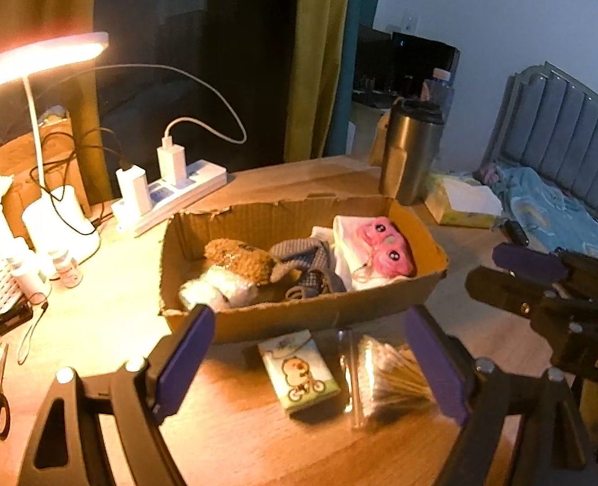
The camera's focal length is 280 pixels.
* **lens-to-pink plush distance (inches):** 11
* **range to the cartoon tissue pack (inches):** 8
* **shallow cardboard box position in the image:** <309, 312>
